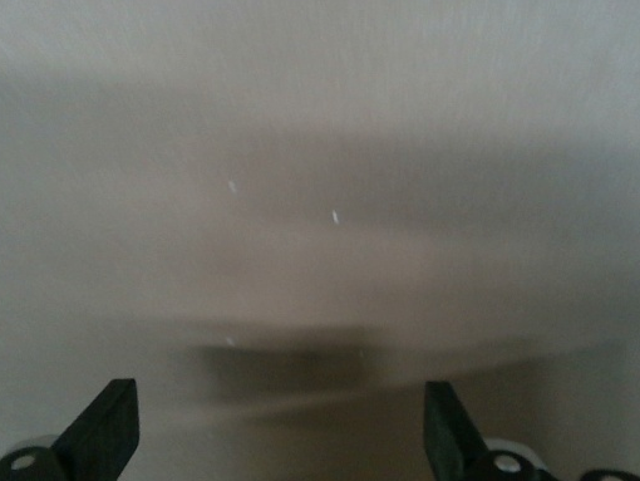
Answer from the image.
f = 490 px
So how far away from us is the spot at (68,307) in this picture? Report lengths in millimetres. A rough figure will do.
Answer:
roughly 168 millimetres
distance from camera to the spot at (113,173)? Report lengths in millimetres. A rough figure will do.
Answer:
roughly 155 millimetres
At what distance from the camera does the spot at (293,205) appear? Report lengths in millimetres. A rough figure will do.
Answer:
roughly 164 millimetres
